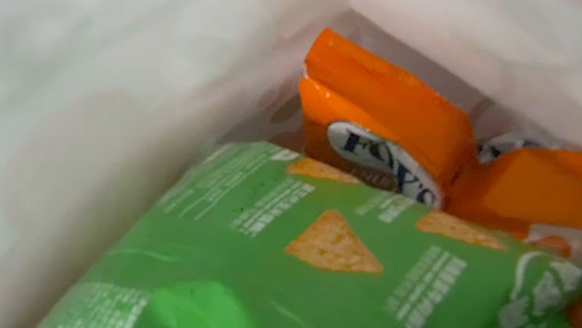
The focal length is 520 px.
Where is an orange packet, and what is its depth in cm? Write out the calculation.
Location: (384, 127)
Edge pixels: (300, 82), (462, 169)
Size in the image = √((462 − 300)² + (169 − 82)²) = 184 px
Real size ≈ 5.2 cm
Depth = focal length × real size ÷ size in the image = 520 × 5.2 ÷ 184 = 14.7 cm
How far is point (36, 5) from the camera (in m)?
0.076
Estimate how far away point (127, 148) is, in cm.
12.2
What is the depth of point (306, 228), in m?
0.102
